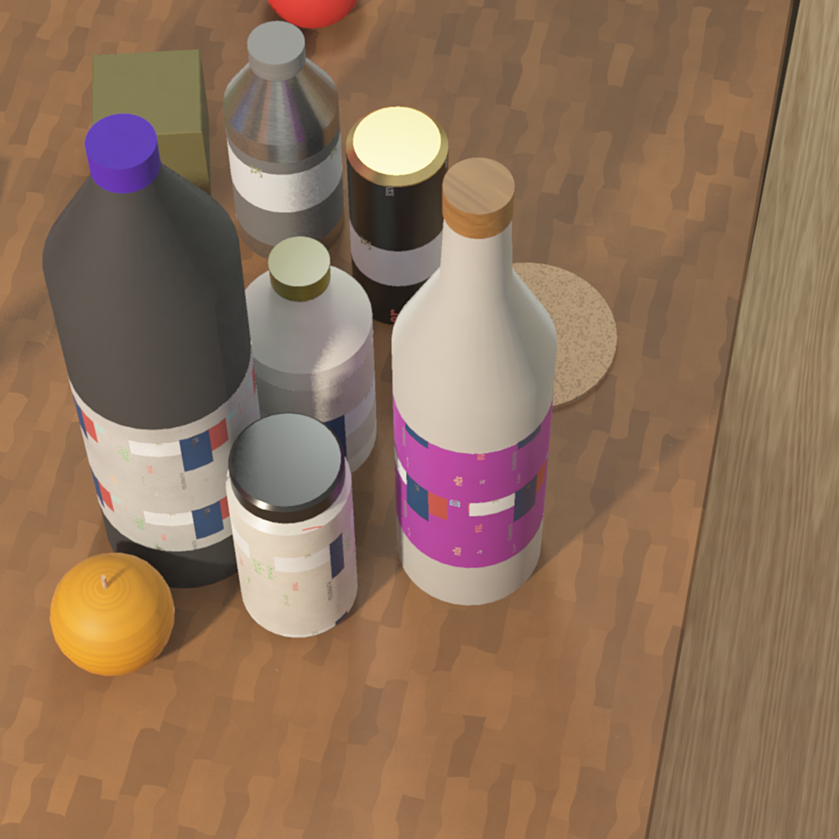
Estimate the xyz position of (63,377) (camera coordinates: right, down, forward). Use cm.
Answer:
(-19.7, -2.3, 126.3)

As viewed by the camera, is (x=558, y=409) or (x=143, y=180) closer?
(x=143, y=180)

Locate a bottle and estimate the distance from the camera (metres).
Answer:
(315, 344), 1.129 metres

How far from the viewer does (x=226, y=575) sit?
1192 mm

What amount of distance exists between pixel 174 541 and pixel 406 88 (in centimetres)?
36.2

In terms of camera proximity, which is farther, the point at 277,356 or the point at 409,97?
the point at 409,97

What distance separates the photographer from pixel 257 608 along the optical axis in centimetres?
115.8

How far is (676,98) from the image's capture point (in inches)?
53.86

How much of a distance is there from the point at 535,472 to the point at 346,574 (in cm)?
11.4

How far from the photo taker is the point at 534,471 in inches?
43.30

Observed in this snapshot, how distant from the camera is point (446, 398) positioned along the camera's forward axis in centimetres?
102.7

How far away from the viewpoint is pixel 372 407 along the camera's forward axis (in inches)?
47.55

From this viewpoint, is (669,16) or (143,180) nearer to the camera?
(143,180)

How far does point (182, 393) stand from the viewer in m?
1.040

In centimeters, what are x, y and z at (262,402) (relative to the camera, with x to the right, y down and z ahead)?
(-8.1, -0.9, 117.1)

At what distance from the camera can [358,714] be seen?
115.2cm

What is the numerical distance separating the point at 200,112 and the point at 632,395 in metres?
0.290

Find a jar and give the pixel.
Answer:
[293,523]

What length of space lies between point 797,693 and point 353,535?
111.7cm
